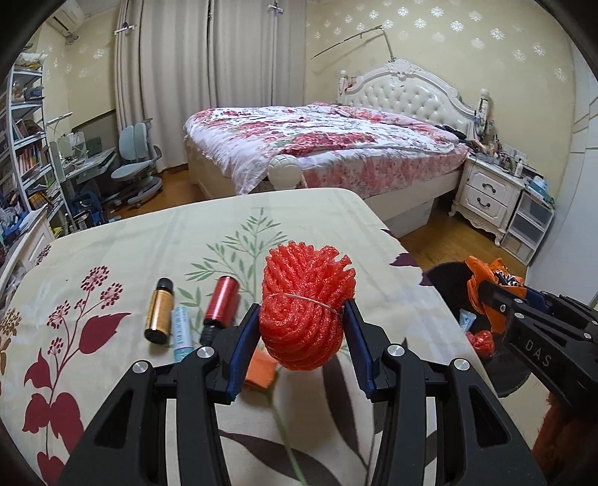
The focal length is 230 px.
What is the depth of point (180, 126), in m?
2.136
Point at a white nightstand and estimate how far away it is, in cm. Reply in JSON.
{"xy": [486, 191], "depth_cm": 127.1}
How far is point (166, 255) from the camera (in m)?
0.273
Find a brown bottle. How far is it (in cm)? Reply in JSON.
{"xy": [160, 310], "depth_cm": 17.9}
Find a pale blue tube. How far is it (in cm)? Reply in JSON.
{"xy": [182, 329], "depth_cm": 17.6}
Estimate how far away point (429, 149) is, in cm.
103.6
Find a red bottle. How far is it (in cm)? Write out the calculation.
Pixel: (221, 304)
Edges: (207, 307), (234, 316)
Size in pixels = √((234 − 207)² + (316 − 307)²) = 28 px
True size ≈ 2.5 cm
Distance from the camera = focal length × true size ÷ size in pixels = 230 × 2.5 ÷ 28 = 20.5 cm
